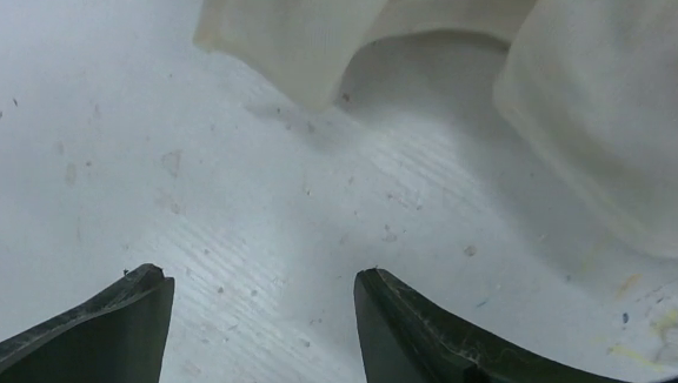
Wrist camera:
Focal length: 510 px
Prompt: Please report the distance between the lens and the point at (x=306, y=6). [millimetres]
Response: about 166 millimetres

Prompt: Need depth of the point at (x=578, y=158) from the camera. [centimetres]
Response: about 15.8 centimetres

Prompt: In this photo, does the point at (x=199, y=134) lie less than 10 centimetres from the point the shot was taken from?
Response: no

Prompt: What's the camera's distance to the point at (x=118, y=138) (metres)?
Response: about 0.264 metres

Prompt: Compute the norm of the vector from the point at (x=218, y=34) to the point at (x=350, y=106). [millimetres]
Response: about 82 millimetres

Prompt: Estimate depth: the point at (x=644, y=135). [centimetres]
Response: about 14.3 centimetres

